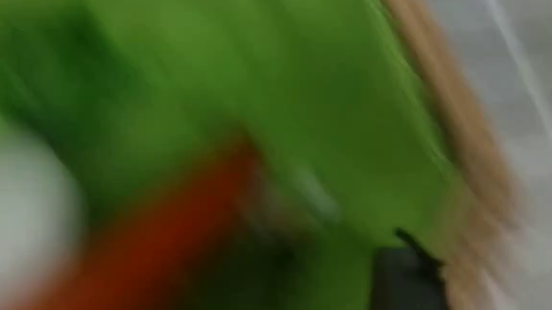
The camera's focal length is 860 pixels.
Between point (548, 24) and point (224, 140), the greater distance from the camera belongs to point (548, 24).
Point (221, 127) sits 31.3 centimetres from the camera.
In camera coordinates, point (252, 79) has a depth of 31.0 centimetres.
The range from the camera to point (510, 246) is 34.4 centimetres.
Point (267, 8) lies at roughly 29.7 centimetres from the camera.
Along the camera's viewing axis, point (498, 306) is 33.3 centimetres out.
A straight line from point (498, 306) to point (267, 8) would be 14.0 centimetres long.
